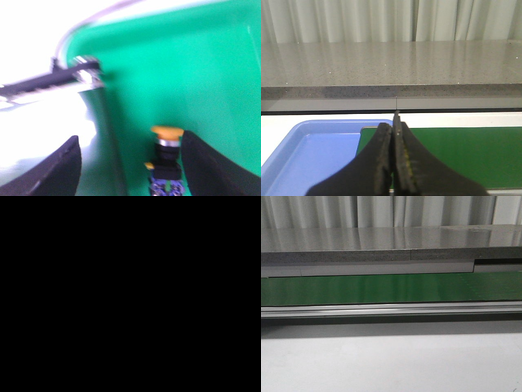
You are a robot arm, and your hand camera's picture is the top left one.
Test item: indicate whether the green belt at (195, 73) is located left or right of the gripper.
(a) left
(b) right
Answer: (b)
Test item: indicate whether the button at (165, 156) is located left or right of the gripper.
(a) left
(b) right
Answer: (b)
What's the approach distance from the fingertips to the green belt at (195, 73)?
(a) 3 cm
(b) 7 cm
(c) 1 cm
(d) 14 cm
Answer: (d)
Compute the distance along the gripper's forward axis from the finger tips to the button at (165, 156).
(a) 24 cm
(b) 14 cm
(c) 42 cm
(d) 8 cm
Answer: (d)
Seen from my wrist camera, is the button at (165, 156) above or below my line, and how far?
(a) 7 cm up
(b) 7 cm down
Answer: (b)
